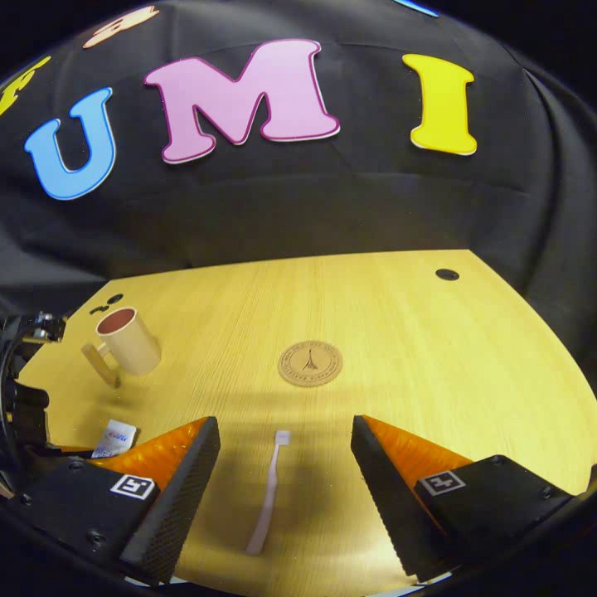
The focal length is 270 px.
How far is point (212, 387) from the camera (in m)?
0.35
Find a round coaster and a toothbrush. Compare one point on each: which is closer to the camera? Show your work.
Round coaster: at (310, 364), depth ≈ 35.6 cm
Toothbrush: at (269, 493), depth ≈ 20.4 cm
Depths: 20.4 < 35.6
Answer: toothbrush
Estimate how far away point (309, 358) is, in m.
0.37
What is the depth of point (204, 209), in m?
0.56
